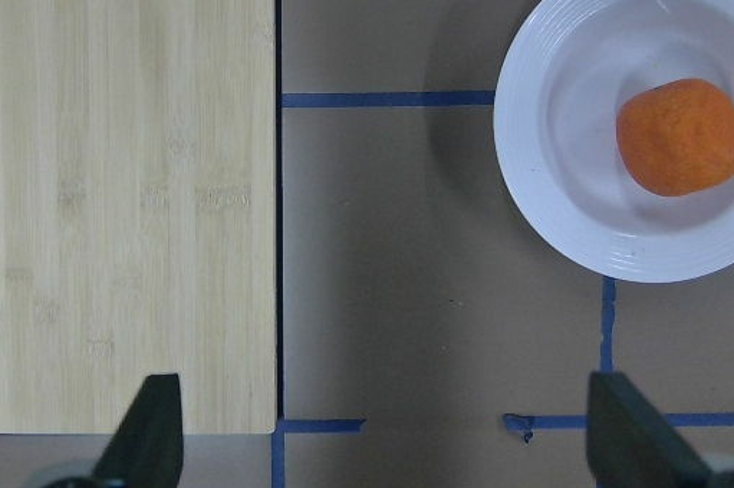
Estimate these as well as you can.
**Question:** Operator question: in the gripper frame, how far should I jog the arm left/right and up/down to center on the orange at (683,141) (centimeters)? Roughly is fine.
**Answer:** right by 20 cm and up by 4 cm

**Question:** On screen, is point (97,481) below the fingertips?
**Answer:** yes

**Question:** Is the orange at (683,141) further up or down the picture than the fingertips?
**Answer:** up

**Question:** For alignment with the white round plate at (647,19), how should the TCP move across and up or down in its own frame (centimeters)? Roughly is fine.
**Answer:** right by 20 cm and up by 12 cm

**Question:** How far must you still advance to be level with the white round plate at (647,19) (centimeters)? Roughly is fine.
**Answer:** 30 cm

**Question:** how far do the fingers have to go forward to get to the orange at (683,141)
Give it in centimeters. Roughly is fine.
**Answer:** 24 cm

